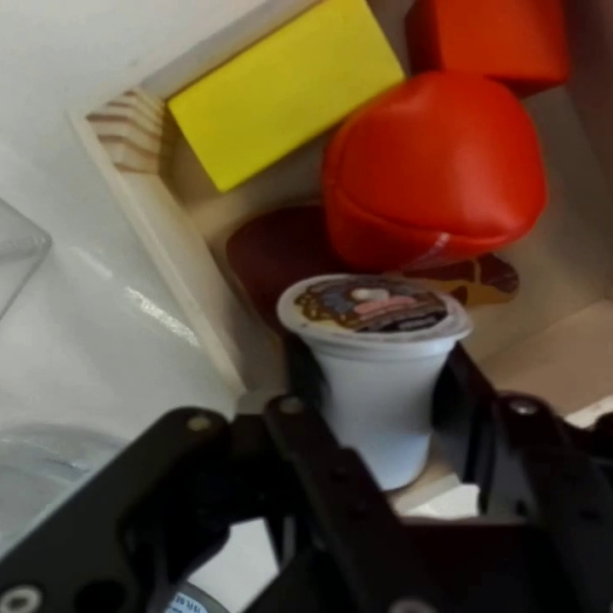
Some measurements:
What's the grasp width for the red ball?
5.4 cm

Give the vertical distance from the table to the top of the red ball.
Its top is 5.7 cm up.

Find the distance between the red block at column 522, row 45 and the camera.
The camera is 15.5 cm from the red block at column 522, row 45.

